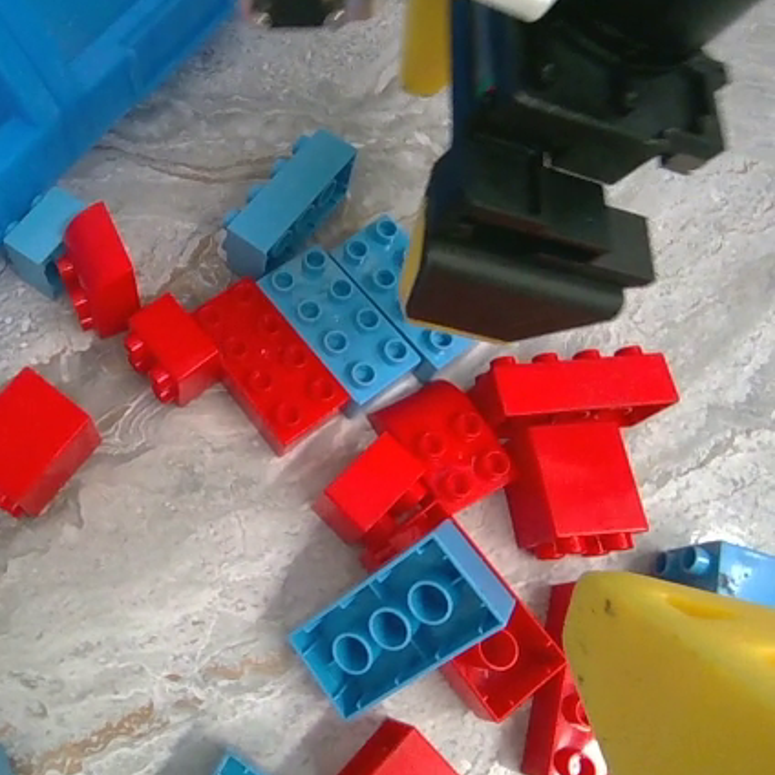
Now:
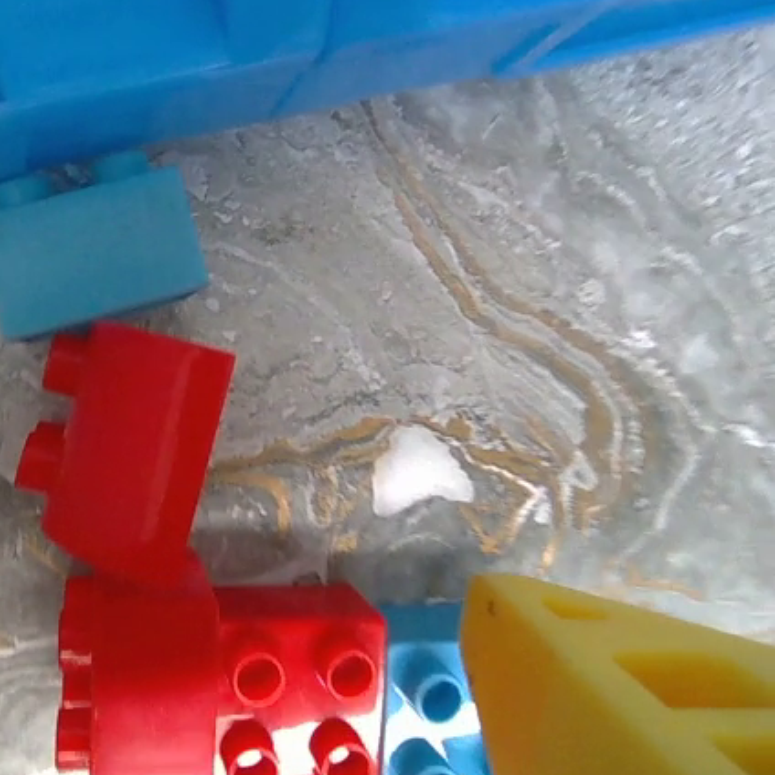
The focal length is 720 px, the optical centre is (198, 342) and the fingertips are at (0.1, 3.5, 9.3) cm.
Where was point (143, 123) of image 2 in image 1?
[34, 175]
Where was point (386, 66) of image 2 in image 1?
[93, 113]
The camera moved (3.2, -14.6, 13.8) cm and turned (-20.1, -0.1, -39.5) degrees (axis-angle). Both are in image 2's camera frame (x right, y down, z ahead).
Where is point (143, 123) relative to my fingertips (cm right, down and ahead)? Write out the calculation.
In image 1: (34, 175)
Lens distortion: small
Without the rotation = (34, 175) rotated by (20.1, 0.1, 39.5) degrees = (270, -192)
Shift in y = -192 - 123 = -315 px
Pixels from centre = -192 - 342 = -534 px
Depth = (focal length * move down - pixels from centre * move ahead) / shift = (720 * (-14.6) - (-534) * 13.8) / (-315) = (-10512 - (-7369.2)) / (-315) = -3142.8 / (-315) = 10.0 cm
Right of the camera = (x - centre x) * depth / focal length = (143 - 198) * 10.0 / 720 = -0.8 cm
Down from the camera = (y - centre y) * depth / focal length = (123 - 342) * 10.0 / 720 = -3.0 cm
From the fingertips = (right, down, depth) - fingertips = (-0.8, -3.0, 10.0) - (0.1, 3.5, 9.3) = (-0.9, -6.5, 0.7) cm
Would closing now pinch that exact spot? no
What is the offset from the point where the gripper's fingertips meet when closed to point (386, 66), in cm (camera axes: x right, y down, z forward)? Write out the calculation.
In image 1: (93, 113)
Lens distortion: small
Without the rotation = (93, 113) rotated by (20.1, 0.1, 39.5) degrees = (374, -213)
Shift in y = -213 - 66 = -279 px
Pixels from centre = -213 - 342 = -555 px
Depth = (focal length * move down - pixels from centre * move ahead) / shift = (720 * (-14.6) - (-555) * 13.8) / (-279) = (-10512 - (-7659)) / (-279) = -2853 / (-279) = 10.2 cm
Right of the camera = (x - centre x) * depth / focal length = (386 - 198) * 10.2 / 720 = 2.7 cm
Down from the camera = (y - centre y) * depth / focal length = (66 - 342) * 10.2 / 720 = -3.9 cm
From the fingertips = (right, down, depth) - fingertips = (2.7, -3.9, 10.2) - (0.1, 3.5, 9.3) = (2.6, -7.4, 0.9) cm
Would closing now pinch that exact spot? no
